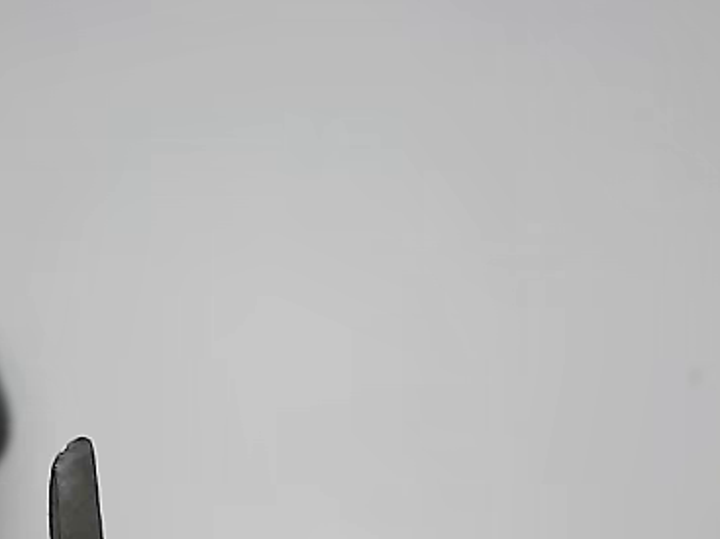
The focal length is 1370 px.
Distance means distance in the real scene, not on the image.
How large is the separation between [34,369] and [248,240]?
7.6cm

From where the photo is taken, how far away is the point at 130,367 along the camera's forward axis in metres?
0.38

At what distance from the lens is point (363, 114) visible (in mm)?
441

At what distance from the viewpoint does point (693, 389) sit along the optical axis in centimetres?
39.6

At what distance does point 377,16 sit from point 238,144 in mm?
75

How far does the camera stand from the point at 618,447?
1.259 feet

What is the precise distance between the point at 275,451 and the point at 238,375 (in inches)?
1.02

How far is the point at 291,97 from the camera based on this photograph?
0.44 metres

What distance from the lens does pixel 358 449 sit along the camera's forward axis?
1.237 ft

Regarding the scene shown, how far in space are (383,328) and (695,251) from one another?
107 millimetres

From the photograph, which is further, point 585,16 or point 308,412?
point 585,16

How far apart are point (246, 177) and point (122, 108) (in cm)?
4.9

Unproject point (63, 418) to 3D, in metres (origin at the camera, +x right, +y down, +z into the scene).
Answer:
(-0.083, 0.042, 0.374)

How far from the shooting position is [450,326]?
401 mm

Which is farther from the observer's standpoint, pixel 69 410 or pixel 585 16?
pixel 585 16

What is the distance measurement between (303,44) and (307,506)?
0.550ft

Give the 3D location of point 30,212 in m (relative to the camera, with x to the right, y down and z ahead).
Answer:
(-0.102, -0.018, 0.410)

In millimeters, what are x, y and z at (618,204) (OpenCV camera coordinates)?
(84, -22, 430)

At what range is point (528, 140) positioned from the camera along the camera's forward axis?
441 mm

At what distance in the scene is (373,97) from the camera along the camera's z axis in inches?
17.53
